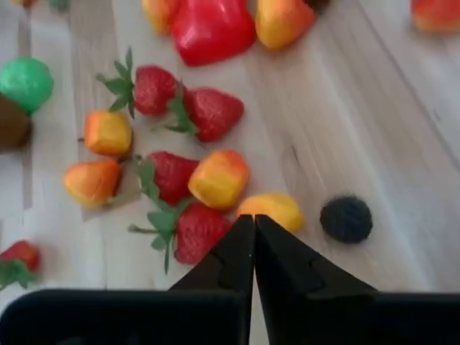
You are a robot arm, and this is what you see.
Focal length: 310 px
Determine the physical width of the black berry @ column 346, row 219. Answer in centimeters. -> 2
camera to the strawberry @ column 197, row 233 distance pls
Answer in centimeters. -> 15
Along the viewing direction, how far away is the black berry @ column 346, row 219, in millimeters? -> 134
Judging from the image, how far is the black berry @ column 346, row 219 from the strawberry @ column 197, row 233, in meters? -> 0.07
